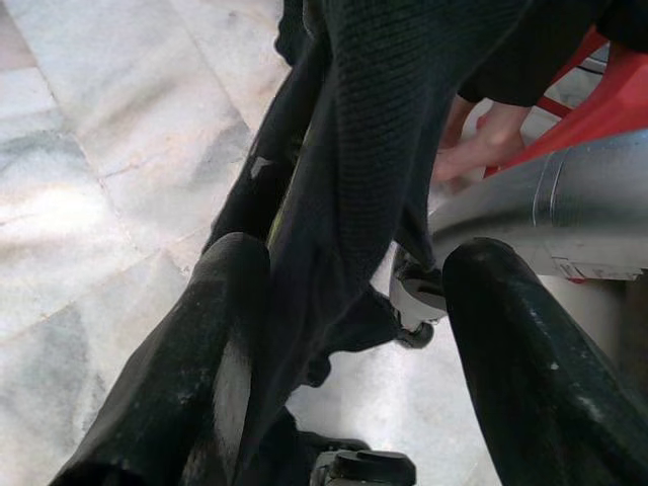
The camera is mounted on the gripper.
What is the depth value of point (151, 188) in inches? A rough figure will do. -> I'd say 30 inches.
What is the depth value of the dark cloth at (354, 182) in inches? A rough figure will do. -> I'd say 3 inches.
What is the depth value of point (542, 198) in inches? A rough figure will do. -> I'd say 11 inches.
